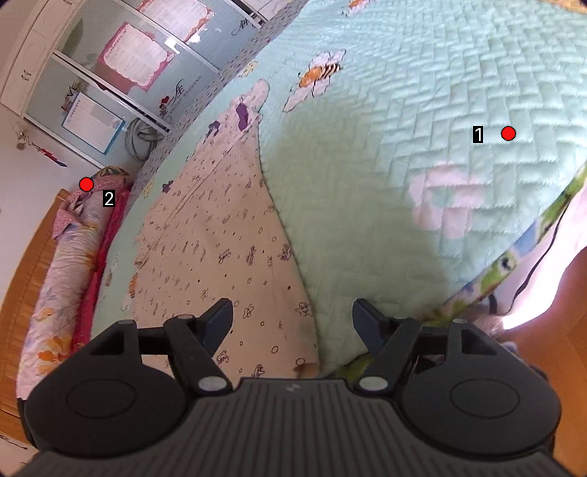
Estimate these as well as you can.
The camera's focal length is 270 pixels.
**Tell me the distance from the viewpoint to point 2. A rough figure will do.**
51 inches

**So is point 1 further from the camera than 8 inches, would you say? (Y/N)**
N

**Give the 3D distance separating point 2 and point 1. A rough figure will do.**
73 inches

